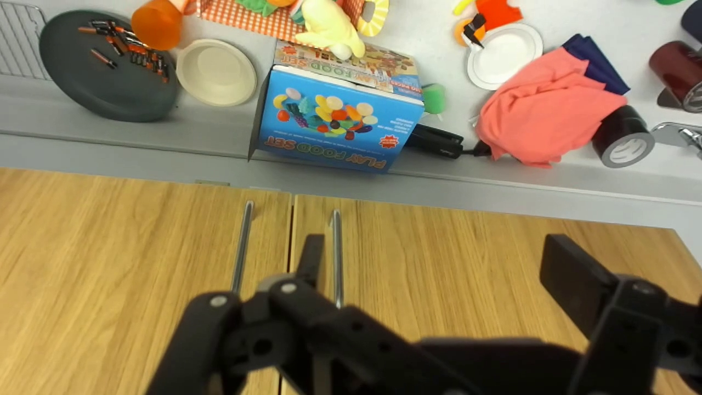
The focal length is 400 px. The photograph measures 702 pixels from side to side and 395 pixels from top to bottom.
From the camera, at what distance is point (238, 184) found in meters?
0.853

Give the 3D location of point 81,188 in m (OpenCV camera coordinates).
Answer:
(-0.239, -0.008, 0.355)

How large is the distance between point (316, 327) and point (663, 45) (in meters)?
1.067

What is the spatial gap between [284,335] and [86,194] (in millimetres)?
325

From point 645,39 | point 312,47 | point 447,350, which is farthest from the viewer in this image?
point 645,39

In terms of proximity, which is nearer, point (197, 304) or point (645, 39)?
point (197, 304)

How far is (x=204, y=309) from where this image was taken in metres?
0.104

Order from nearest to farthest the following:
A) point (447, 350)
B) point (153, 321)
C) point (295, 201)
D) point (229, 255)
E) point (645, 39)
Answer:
point (447, 350) < point (153, 321) < point (229, 255) < point (295, 201) < point (645, 39)

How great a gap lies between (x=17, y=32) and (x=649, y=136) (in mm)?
1335

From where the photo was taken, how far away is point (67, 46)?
78.0 centimetres

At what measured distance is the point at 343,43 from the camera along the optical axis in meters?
0.669

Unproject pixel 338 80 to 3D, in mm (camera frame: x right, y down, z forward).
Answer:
(-24, -201, 688)

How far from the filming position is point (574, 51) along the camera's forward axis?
2.705 feet

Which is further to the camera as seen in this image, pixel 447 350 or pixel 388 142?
pixel 388 142

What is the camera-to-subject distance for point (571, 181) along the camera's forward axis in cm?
104.8

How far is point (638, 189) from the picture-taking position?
42.81 inches

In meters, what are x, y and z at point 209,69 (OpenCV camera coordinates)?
(-0.295, -0.266, 0.829)

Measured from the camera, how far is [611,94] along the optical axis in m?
0.903

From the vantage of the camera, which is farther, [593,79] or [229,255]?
[593,79]

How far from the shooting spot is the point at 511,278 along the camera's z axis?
379 mm

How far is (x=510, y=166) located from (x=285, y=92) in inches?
24.73

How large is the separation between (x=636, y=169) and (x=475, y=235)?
3.298 feet

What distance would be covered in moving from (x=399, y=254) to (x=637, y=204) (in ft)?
3.203
